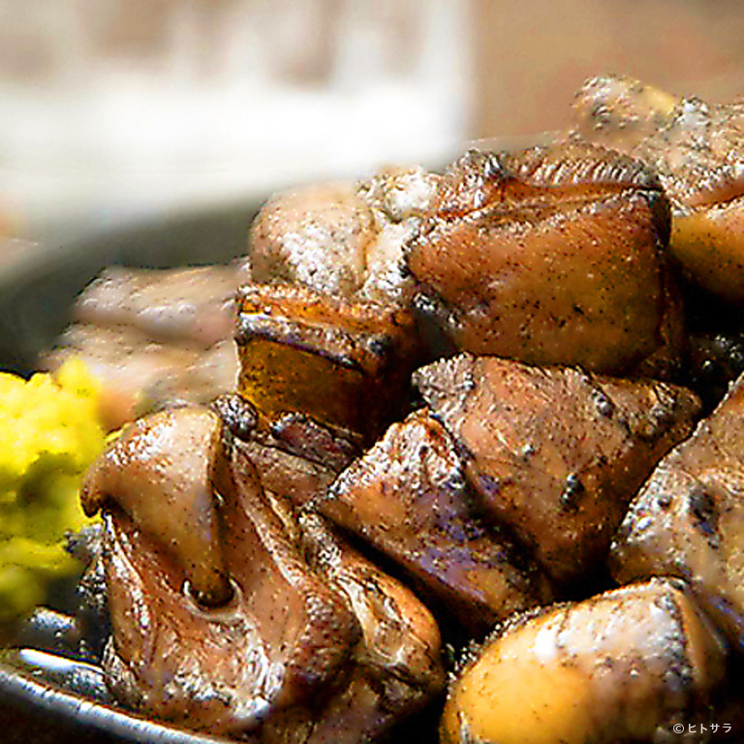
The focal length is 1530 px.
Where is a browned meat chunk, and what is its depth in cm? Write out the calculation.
Pixel: (269, 608)
Opposite edges: (95, 466), (388, 725)
Size in the image = √((388 - 95)² + (725 - 466)²) = 391 px
Real size ≈ 4.0 cm
Distance = focal length × real size / size in the image = 1530 × 4.0 / 391 = 15.7 cm
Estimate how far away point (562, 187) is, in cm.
17.4
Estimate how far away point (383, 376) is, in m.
0.174
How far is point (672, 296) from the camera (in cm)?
17.2
